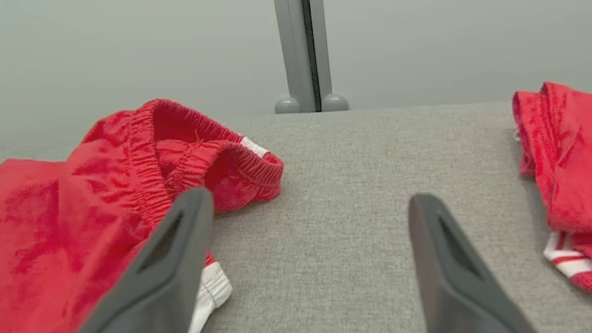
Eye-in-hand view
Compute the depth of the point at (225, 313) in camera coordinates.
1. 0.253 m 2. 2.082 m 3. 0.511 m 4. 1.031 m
1.
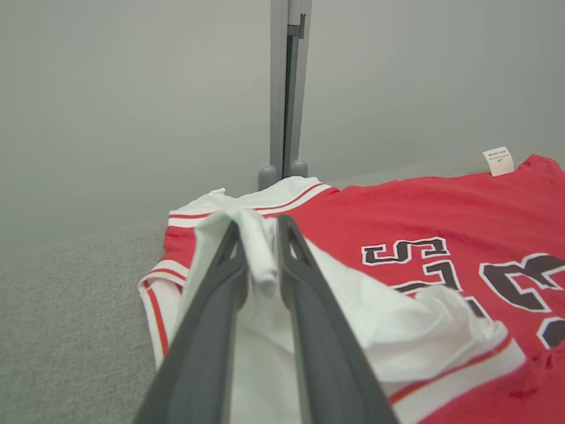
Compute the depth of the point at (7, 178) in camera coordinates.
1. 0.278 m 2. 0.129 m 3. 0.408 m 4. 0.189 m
3.
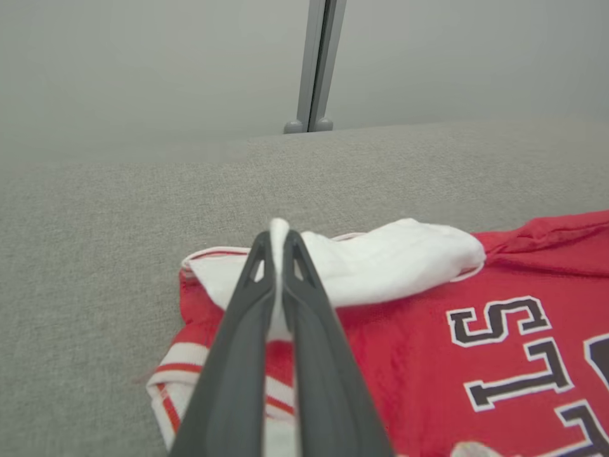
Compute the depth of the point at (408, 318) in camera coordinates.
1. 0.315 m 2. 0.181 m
2.
